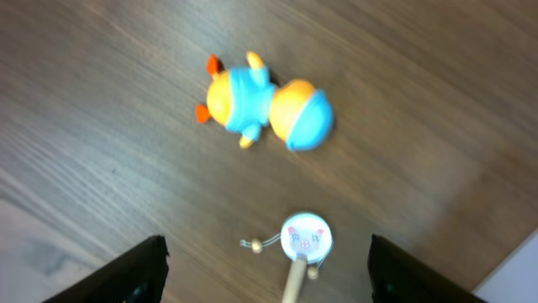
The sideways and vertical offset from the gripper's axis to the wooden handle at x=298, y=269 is 1 in to the right and 6 in down.
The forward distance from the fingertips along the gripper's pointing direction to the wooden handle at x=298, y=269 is 5 in.
